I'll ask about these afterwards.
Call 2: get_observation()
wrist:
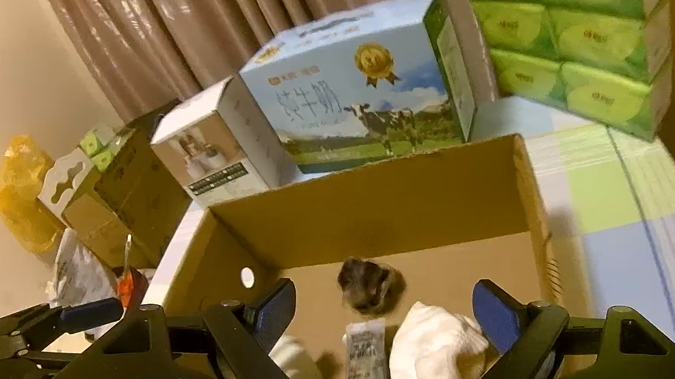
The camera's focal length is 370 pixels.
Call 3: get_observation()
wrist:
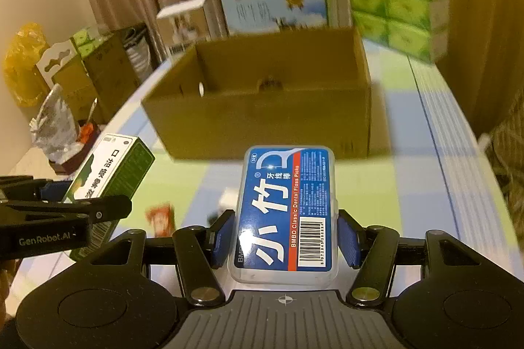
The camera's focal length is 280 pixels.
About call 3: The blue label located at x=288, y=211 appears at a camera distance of 12.5cm.
